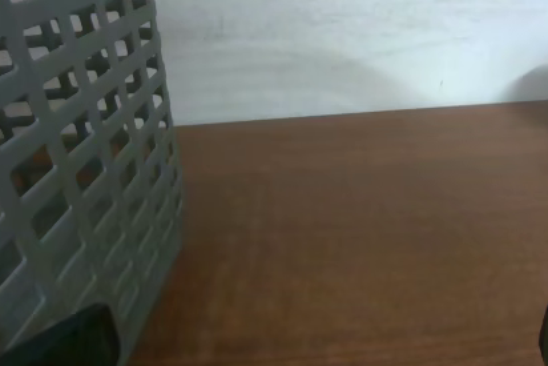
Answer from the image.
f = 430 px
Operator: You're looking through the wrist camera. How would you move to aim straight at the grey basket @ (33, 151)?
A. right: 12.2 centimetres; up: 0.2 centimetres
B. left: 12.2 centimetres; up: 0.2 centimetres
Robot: B.
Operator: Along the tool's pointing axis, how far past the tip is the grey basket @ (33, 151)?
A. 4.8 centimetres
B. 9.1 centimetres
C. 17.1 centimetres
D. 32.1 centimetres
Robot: B.
